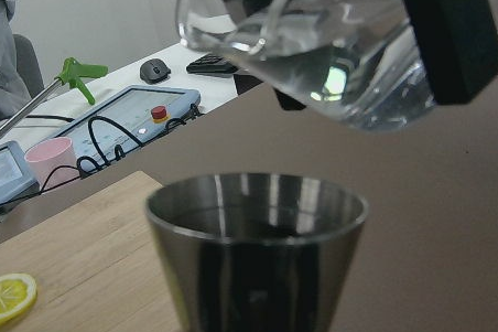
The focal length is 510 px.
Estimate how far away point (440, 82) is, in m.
0.119
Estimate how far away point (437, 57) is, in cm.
11.6
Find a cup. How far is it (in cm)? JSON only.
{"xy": [256, 248], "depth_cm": 9.8}
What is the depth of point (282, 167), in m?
0.555
